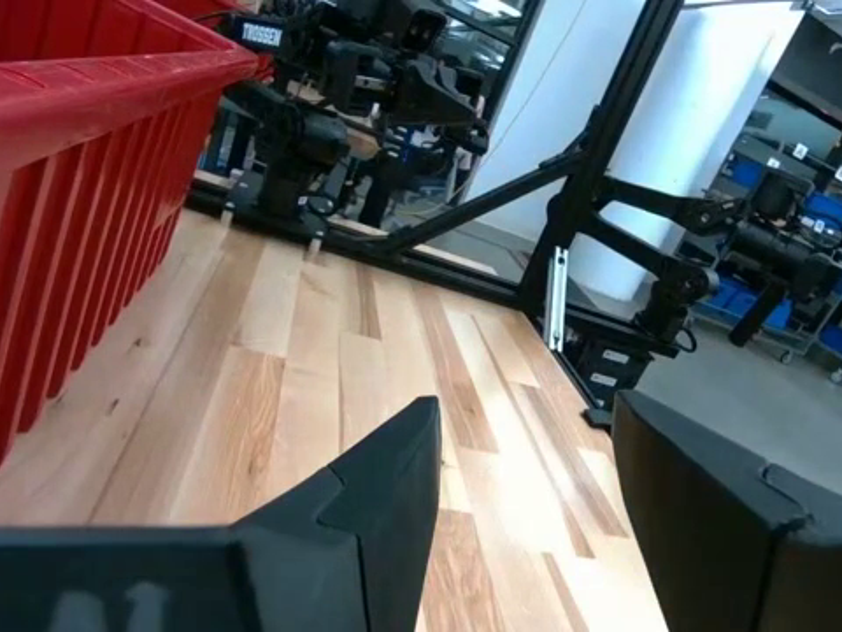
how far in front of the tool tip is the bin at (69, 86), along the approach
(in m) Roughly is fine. 0.08
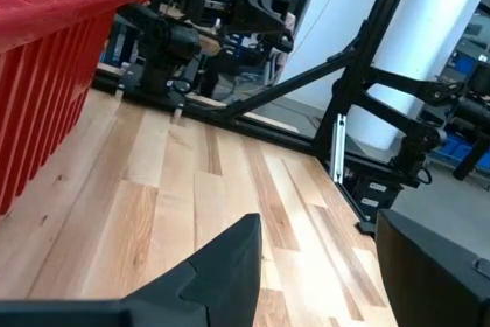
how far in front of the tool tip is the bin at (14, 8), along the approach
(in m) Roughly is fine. 0.08
